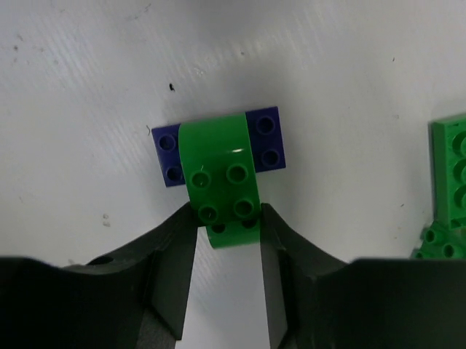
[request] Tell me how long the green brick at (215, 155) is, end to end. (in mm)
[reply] Somewhere around 48 millimeters.
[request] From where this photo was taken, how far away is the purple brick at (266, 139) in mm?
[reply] 140 millimeters, roughly.
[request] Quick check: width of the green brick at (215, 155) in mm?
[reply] roughly 31 millimeters
